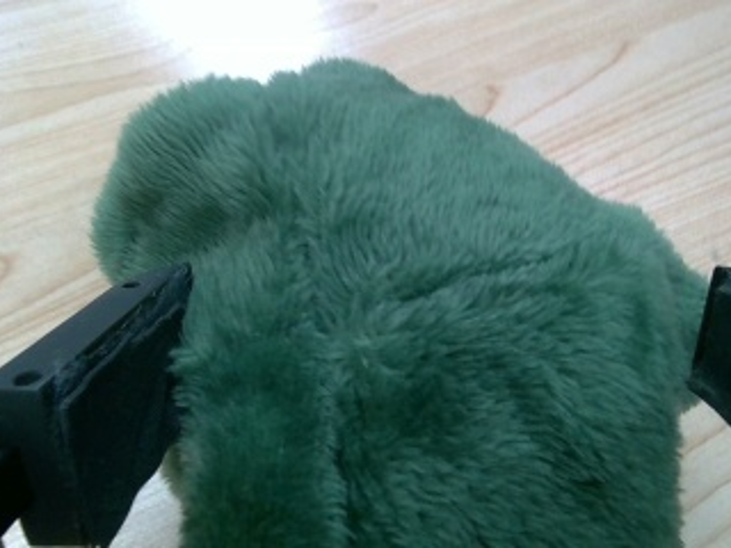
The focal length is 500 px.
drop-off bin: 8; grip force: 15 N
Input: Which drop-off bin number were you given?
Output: The drop-off bin number is 8.
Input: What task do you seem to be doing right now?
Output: Grasping a soft plush item
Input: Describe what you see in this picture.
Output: A fluffy green plush item lies on a pale wood-grain surface, with black gripper fingers on either side of it.
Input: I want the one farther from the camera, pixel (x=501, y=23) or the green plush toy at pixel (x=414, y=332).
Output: Pixel (x=501, y=23)
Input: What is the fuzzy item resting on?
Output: The fuzzy green item is on a light wood-grain surface.
